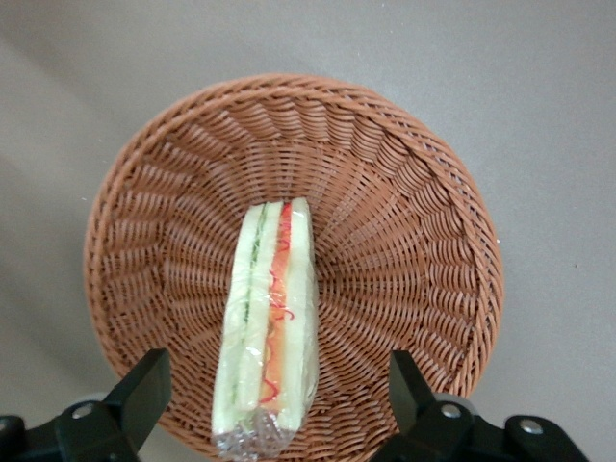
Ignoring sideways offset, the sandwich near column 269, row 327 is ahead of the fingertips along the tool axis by 5.3 centimetres.
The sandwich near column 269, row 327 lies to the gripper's left.
